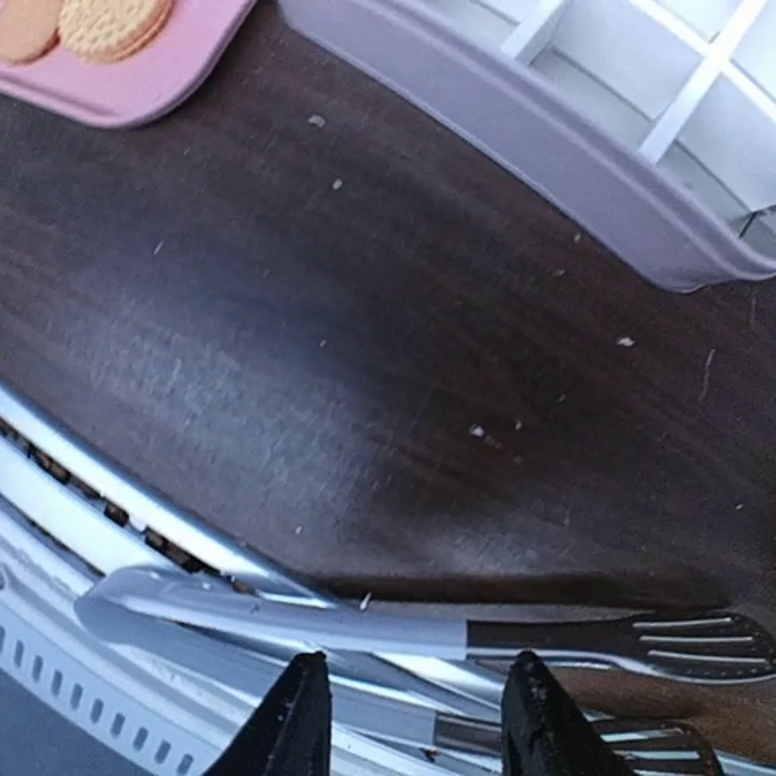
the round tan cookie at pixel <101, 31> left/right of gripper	left
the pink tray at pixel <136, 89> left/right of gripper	left
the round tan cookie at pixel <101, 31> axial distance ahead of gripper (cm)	12.1
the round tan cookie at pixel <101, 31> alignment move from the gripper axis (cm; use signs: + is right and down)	-11.1, -14.3
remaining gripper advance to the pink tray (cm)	12.3
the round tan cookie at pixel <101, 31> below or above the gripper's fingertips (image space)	above
